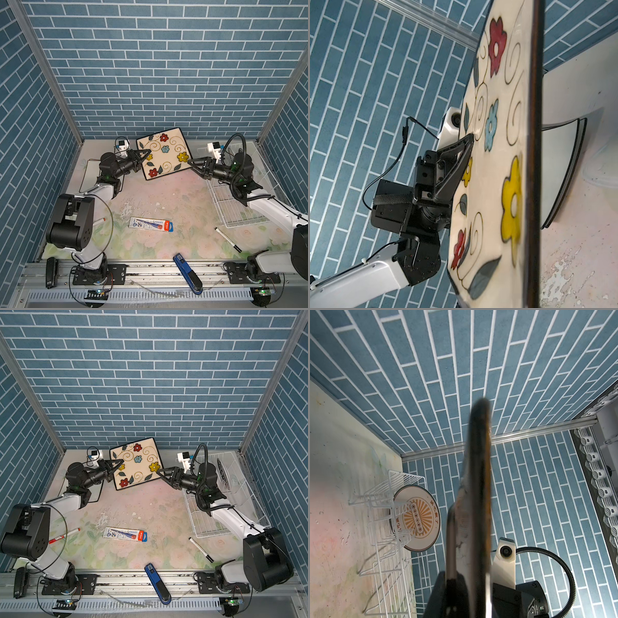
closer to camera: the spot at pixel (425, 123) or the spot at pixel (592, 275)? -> The spot at pixel (592, 275)
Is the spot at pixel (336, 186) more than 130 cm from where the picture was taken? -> No
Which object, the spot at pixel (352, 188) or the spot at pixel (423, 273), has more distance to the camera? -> The spot at pixel (352, 188)
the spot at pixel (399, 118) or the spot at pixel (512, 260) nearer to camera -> The spot at pixel (512, 260)
